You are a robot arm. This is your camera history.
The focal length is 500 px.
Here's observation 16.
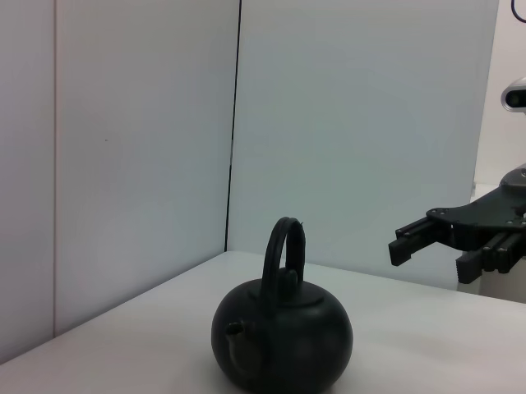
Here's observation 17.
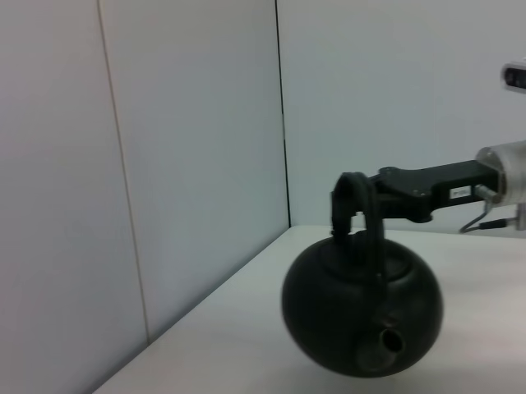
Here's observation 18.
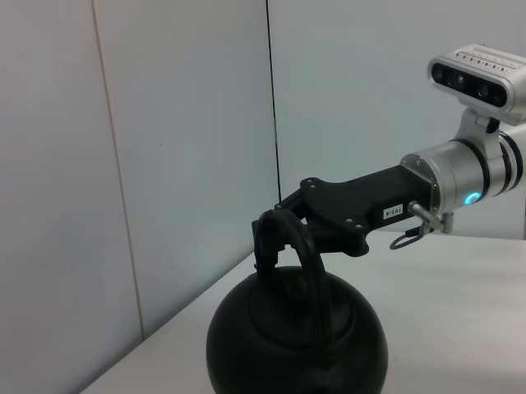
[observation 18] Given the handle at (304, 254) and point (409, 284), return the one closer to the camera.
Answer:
the handle at (304, 254)
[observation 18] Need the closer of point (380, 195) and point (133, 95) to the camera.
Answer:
point (380, 195)
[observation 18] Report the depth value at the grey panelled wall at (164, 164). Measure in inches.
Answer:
23.5 inches
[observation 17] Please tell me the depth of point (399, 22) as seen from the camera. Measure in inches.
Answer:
28.7 inches
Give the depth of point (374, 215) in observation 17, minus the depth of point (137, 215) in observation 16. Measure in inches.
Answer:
-10.9 inches
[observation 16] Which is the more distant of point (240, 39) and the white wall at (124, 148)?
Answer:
point (240, 39)
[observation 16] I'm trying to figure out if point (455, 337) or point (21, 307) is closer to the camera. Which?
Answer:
point (21, 307)
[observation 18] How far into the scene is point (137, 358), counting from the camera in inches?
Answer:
21.3 inches
